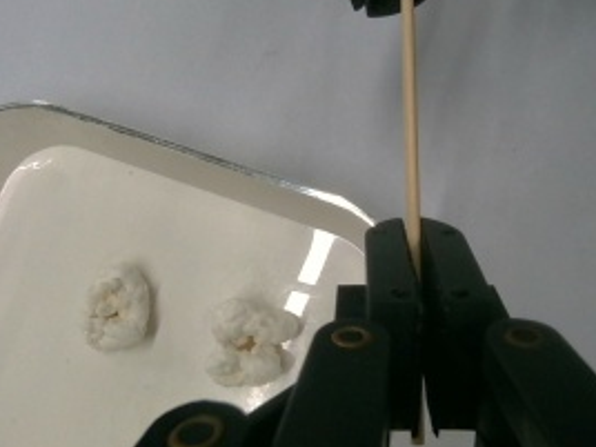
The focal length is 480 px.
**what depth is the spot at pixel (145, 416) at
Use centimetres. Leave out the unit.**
15.1

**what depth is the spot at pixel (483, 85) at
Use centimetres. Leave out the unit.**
14.4

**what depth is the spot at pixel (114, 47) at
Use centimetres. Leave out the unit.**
17.6

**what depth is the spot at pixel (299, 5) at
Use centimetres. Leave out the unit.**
16.2

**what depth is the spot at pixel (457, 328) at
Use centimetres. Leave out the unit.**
7.0

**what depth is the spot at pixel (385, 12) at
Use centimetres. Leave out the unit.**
12.2

